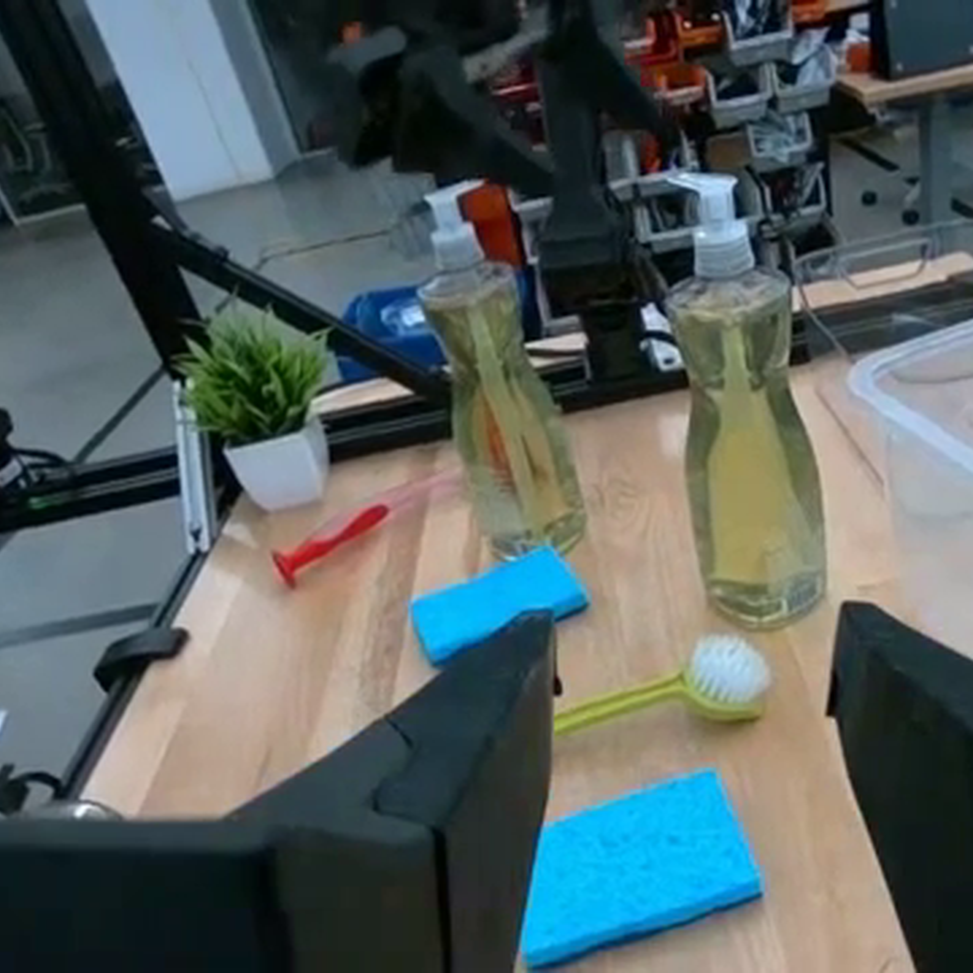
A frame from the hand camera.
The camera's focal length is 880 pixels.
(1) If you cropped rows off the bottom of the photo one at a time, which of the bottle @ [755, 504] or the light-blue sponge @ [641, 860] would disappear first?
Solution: the light-blue sponge
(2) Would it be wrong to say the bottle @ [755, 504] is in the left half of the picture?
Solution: yes
